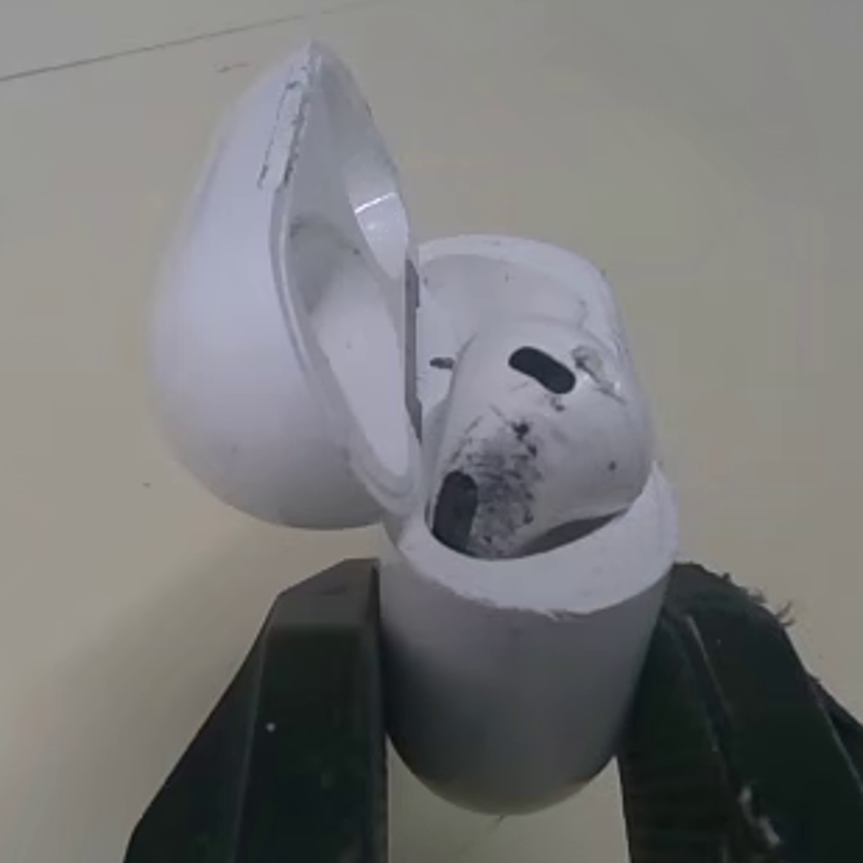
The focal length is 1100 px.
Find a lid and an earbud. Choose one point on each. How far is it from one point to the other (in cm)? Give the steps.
Lid: pixel (283, 339), depth ≈ 6.6 cm
Earbud: pixel (543, 451), depth ≈ 7.2 cm
Difference across the image ≈ 1.7 cm
Depth difference = 7.2 - 6.6 = 0.6 cm
Straight-line distance = sqrt(difference across the image^2 + depth difference^2) = sqrt(1.7^2 + 0.6^2) = 1.8 cm
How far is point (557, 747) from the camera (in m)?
0.078
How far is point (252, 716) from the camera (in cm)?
6.7
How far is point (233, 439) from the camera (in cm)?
7.0
